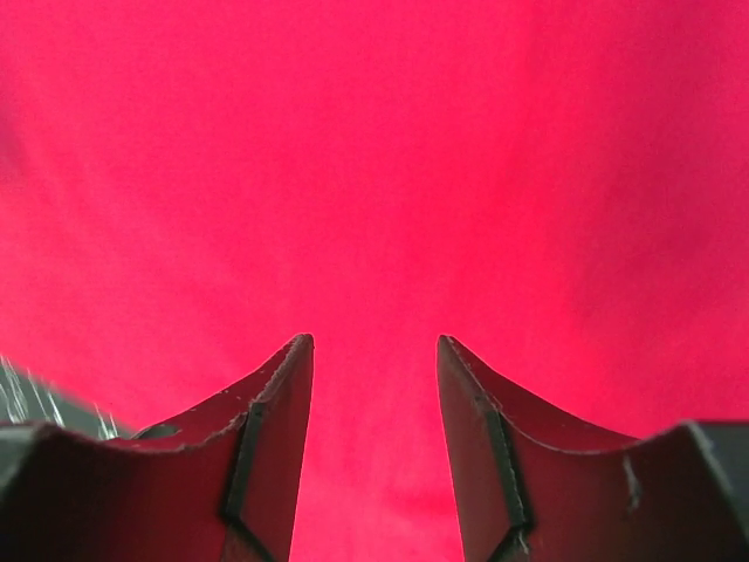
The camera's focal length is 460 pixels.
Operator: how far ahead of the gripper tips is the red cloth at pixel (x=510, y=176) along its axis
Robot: 0.093 m.
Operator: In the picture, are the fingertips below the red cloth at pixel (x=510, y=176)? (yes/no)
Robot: Yes.
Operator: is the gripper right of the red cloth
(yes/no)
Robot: No.
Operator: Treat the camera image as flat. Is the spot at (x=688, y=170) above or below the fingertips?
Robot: Above.
